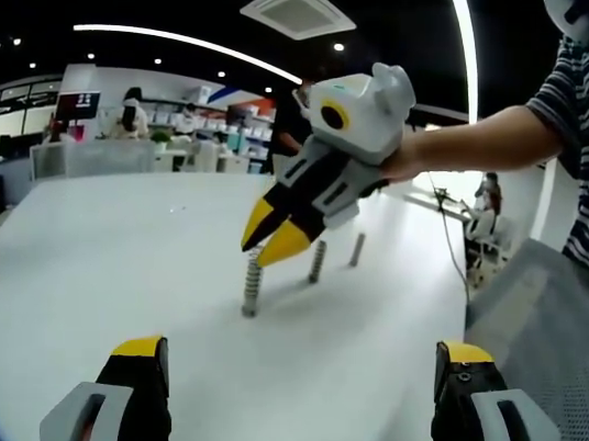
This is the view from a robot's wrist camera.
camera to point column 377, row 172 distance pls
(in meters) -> 0.189 meters
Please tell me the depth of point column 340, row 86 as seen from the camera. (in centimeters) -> 15.7 centimeters
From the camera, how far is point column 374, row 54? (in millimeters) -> 2828 millimeters
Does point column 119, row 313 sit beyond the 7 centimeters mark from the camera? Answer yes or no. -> yes
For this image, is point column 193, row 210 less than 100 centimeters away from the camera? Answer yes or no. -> yes
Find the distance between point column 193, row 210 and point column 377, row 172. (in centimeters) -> 45.3 centimeters
